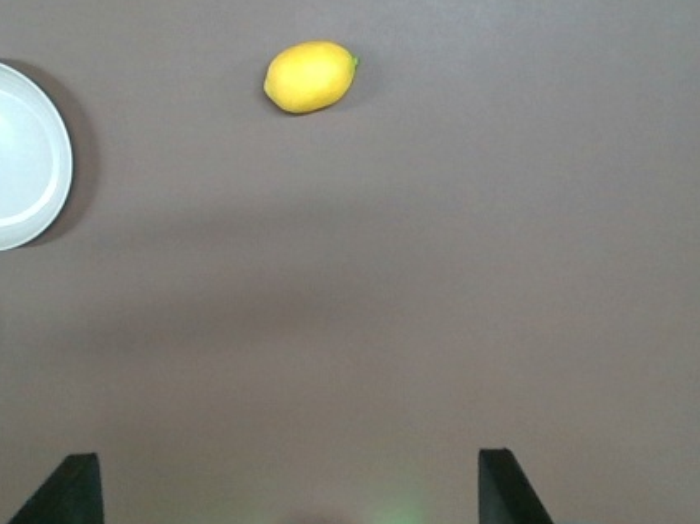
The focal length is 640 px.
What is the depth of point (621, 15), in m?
0.630
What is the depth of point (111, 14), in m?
0.640
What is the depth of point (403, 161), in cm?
66.4
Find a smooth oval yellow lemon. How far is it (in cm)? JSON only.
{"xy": [309, 75], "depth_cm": 59.2}
